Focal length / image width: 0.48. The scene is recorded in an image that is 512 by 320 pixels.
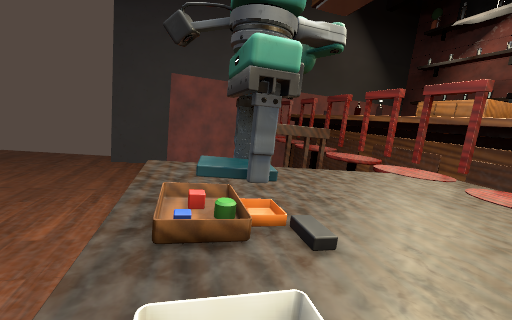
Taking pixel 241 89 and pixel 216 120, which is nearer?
pixel 241 89

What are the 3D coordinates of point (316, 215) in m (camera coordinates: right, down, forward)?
(0.144, 0.132, 0.601)

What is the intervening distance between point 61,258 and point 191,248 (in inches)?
65.67

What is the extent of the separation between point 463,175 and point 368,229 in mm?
1660

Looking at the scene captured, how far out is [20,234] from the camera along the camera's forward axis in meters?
1.77

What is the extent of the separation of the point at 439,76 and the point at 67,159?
22.739ft

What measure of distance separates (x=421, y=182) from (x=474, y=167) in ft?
2.56

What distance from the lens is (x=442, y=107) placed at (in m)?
2.16

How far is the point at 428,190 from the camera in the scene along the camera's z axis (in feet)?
3.40

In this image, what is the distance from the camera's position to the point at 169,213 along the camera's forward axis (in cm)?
50.8

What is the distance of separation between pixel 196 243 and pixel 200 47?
457.1cm

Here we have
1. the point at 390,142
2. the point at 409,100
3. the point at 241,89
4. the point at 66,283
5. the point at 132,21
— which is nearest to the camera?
the point at 241,89

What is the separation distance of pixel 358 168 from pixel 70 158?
14.665 ft

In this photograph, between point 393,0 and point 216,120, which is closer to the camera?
point 216,120

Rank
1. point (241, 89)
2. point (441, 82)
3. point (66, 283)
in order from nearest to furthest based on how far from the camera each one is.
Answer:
1. point (241, 89)
2. point (66, 283)
3. point (441, 82)

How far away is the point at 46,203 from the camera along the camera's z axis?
2339mm

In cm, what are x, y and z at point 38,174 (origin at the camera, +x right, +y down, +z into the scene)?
(-273.2, 18.2, 317.8)

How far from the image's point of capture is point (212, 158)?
29.0 cm

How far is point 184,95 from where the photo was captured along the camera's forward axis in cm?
443.6

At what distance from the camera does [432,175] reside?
143.2 centimetres

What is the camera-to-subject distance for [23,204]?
2.26 m

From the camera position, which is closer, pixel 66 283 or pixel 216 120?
pixel 66 283

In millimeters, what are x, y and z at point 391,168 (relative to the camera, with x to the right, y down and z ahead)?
(824, 52, 1539)
